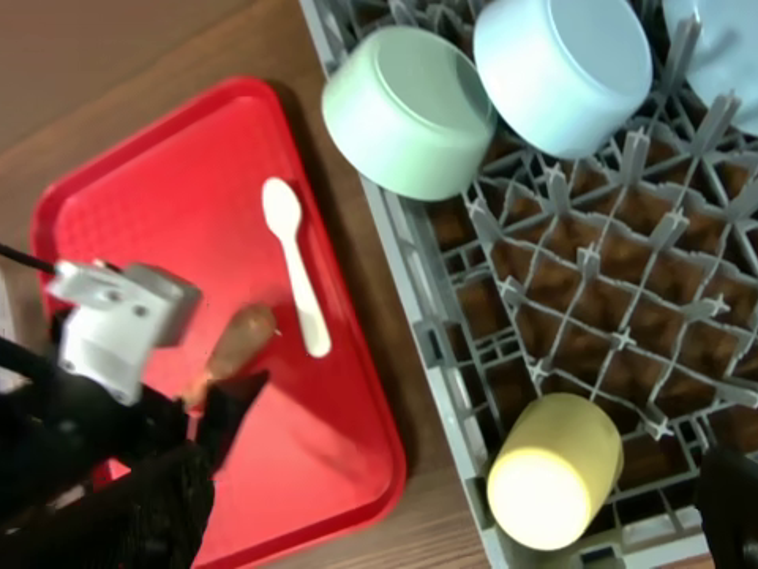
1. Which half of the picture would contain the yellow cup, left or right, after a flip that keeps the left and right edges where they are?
right
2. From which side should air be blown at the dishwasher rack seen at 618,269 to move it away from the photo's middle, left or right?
left
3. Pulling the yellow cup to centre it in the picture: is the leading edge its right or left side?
left
